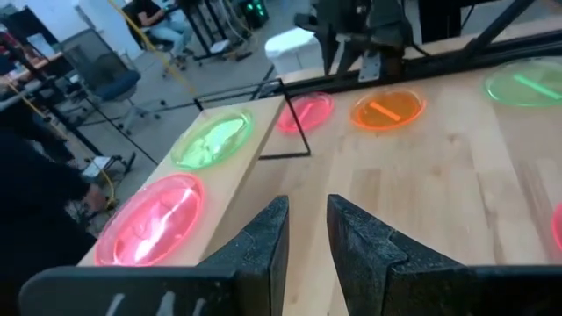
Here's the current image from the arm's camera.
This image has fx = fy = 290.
Seen from the camera, the point at x=62, y=42 lies at a depth of 321 centimeters.
Out of the point at x=534, y=99 and the point at x=132, y=84, closest to the camera is the point at x=534, y=99.
The image puts the point at x=327, y=92 at a depth of 75 centimeters.
Between the point at x=86, y=109 and the point at x=534, y=99, the distance is 483 centimeters.
